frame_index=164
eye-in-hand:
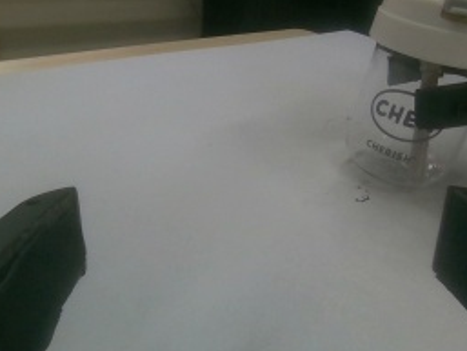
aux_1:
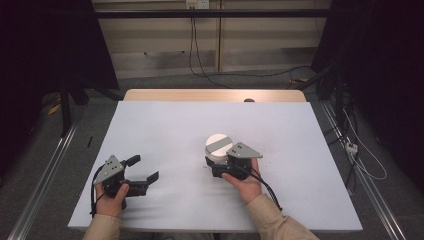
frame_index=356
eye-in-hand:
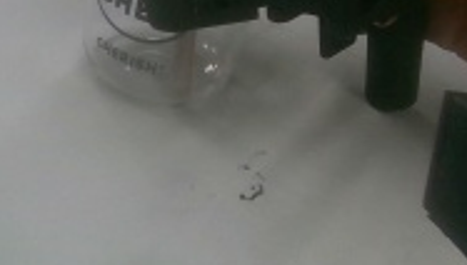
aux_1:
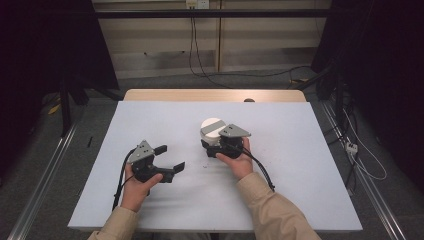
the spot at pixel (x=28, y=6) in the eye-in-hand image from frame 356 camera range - 0.272 m.
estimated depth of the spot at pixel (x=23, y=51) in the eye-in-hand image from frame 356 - 0.244 m.
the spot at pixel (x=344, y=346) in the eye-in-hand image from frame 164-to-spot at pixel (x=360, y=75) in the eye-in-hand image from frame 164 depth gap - 0.315 m.
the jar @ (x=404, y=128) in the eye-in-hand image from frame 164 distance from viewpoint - 0.243 m.
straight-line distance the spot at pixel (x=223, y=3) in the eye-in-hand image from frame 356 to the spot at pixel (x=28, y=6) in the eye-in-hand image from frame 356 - 0.144 m.
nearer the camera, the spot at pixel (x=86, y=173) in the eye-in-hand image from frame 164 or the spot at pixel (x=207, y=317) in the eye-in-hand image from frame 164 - The spot at pixel (x=207, y=317) in the eye-in-hand image from frame 164.
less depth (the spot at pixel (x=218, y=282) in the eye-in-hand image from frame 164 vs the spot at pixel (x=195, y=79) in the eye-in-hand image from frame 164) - The spot at pixel (x=218, y=282) in the eye-in-hand image from frame 164.
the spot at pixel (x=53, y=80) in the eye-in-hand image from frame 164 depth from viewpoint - 0.363 m.
